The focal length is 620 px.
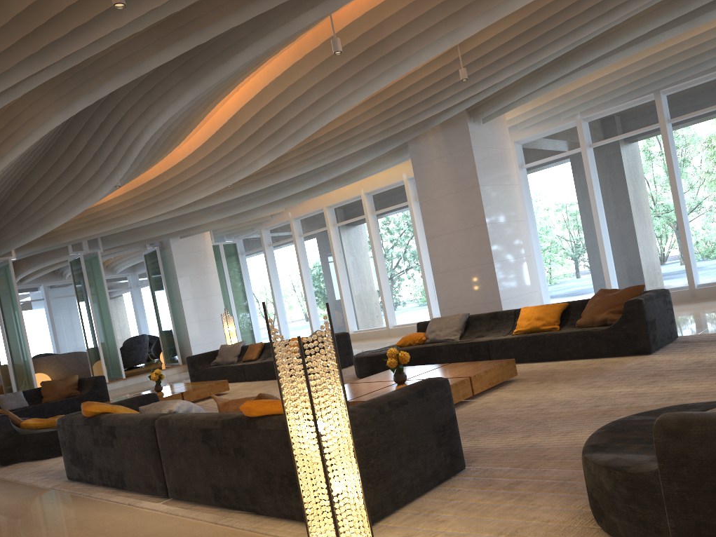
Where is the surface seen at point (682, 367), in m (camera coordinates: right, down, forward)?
(2.79, 0.85, 5.21)

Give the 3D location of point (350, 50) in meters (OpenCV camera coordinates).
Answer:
(-0.07, -2.42, 7.08)

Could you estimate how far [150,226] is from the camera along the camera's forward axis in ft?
50.3

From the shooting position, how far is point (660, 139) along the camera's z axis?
10474 millimetres

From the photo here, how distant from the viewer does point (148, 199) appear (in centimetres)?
1251

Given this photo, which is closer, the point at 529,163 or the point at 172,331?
the point at 529,163

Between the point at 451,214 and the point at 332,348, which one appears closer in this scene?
the point at 332,348

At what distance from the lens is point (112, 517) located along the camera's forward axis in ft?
13.6

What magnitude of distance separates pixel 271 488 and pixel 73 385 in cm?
939

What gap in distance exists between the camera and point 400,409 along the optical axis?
3257mm

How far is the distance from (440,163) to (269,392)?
4.65 m

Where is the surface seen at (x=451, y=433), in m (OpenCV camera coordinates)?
(0.54, 0.95, 3.52)

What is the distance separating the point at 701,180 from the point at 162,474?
9.52 metres

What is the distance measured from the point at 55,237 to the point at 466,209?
9303 mm

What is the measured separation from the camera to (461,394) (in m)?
5.43

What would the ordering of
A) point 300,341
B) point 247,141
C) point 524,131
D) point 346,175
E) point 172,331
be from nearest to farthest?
point 300,341
point 247,141
point 524,131
point 346,175
point 172,331

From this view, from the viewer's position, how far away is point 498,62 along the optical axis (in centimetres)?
788

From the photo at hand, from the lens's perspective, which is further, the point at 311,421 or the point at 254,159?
the point at 254,159

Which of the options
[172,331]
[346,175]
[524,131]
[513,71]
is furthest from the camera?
[172,331]

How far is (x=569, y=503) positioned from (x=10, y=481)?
18.1ft

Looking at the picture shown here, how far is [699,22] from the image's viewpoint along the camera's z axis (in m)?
7.34

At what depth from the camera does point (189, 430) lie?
12.8ft

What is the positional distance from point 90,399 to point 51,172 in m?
3.97
